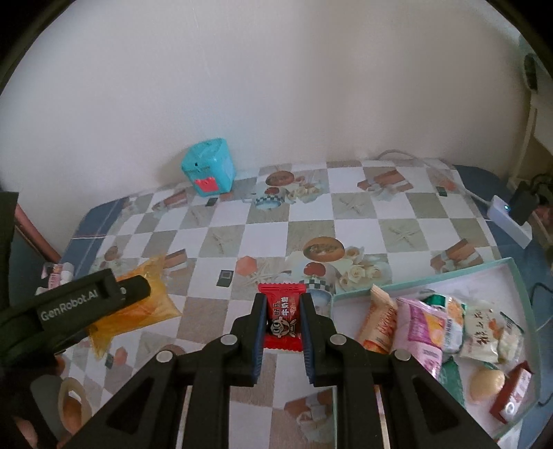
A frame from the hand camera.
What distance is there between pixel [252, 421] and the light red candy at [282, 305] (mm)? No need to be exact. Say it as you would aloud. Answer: One hundred sixty-one millimetres.
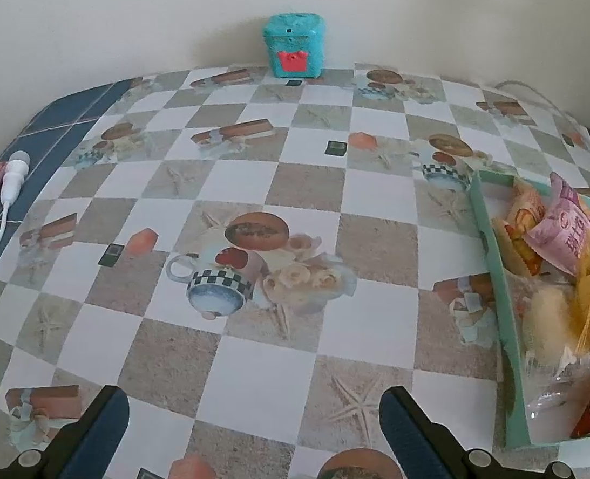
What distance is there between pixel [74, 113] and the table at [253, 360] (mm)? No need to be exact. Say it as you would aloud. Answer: Five hundred seventy-three millimetres.
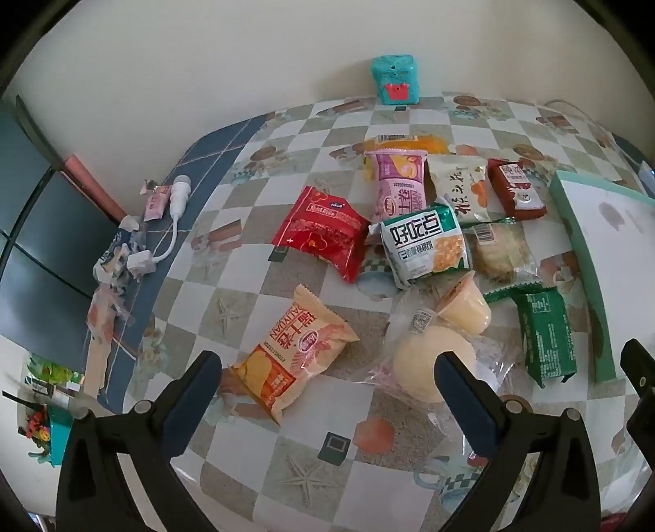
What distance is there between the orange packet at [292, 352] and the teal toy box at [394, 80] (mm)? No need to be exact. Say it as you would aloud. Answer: Four hundred thirty-five millimetres.
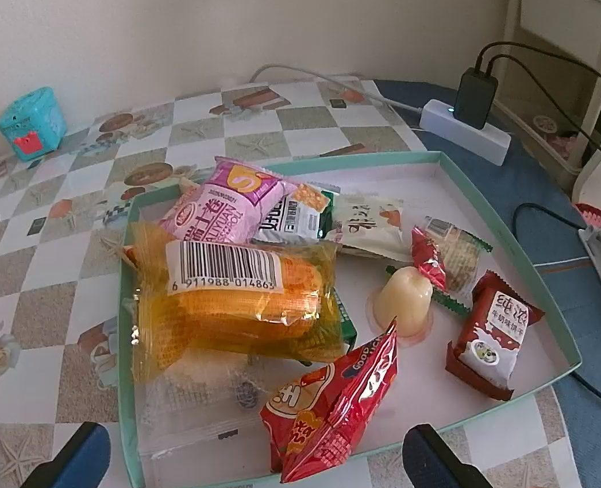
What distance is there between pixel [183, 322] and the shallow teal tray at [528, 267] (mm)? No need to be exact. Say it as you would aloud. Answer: Two hundred forty-seven millimetres.
